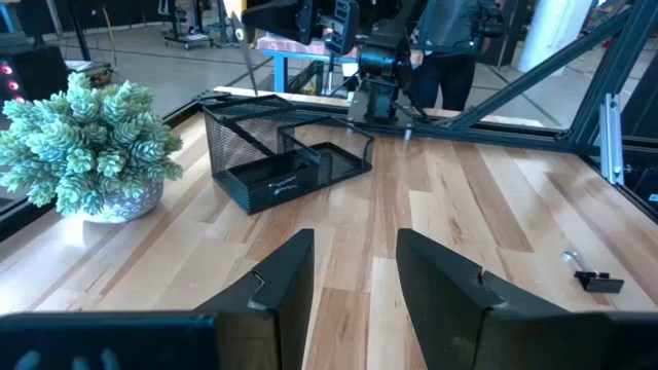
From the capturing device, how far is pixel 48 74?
2.697 metres

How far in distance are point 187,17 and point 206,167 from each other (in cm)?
537.9

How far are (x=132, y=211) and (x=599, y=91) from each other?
2.310 ft

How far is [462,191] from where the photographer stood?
0.464 m

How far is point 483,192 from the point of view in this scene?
18.40 inches

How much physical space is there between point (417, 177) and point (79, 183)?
0.404 meters

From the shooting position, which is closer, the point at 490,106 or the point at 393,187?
the point at 393,187

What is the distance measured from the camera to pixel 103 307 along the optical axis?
26.8 centimetres

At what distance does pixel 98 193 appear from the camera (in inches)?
11.84

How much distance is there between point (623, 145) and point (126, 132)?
780mm

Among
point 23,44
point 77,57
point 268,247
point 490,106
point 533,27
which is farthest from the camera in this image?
point 533,27

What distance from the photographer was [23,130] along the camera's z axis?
279 millimetres

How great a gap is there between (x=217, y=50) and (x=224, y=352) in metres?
5.331

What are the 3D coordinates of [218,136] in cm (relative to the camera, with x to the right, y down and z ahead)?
(-13.4, -6.1, 39.4)

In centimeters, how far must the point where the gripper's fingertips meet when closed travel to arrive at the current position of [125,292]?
26.3

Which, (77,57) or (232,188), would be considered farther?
(77,57)

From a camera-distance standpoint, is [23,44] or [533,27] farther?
[533,27]

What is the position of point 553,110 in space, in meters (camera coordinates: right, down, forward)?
(2.121, -0.740, 3.147)

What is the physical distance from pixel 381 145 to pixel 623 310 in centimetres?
38.2

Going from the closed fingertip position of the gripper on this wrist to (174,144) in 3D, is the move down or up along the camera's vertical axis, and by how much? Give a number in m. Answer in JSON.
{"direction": "up", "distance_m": 0.065}

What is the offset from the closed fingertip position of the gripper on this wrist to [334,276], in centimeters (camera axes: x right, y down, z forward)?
(-0.7, 6.5, 20.5)

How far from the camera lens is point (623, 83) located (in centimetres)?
53.0

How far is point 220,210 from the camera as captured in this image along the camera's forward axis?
15.46 inches

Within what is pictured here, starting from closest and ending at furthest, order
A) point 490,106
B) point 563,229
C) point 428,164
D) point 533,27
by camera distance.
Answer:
point 563,229
point 428,164
point 490,106
point 533,27

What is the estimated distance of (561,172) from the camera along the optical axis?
1.762ft

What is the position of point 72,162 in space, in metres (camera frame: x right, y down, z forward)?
(-0.216, -0.021, 0.275)

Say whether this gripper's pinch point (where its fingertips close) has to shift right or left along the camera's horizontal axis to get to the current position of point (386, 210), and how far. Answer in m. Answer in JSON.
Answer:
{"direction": "right", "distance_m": 0.058}
